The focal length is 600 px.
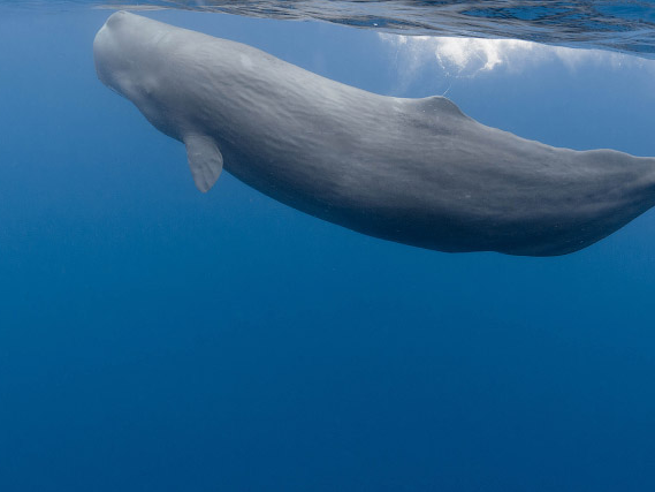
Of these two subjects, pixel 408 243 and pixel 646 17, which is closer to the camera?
pixel 408 243

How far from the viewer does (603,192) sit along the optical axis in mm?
5986

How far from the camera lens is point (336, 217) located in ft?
20.6

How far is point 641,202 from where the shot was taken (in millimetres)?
6244

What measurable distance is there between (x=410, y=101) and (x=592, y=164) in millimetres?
1802

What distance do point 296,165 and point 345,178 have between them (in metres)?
0.50

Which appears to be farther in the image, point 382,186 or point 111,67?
point 111,67

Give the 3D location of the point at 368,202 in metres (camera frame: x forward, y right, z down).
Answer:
(5.81, 0.38, -0.43)

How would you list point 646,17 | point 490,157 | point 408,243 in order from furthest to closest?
point 646,17, point 408,243, point 490,157

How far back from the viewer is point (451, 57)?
23759 millimetres

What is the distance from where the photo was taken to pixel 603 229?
20.9ft

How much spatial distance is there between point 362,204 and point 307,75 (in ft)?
4.78

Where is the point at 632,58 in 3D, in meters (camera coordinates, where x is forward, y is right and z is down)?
(20.55, 9.99, -6.25)

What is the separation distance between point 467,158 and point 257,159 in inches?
79.9

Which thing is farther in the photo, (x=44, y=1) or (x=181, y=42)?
(x=44, y=1)

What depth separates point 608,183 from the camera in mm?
5967

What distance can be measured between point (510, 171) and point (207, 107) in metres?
3.04

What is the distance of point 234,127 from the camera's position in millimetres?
5961

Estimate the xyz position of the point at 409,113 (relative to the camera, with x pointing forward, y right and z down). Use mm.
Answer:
(5745, 762, -1270)

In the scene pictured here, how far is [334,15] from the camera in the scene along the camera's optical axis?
14037 millimetres

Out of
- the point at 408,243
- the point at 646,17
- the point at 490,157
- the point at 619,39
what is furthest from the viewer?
the point at 619,39

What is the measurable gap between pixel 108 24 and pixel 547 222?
574 centimetres

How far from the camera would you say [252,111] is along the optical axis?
231 inches
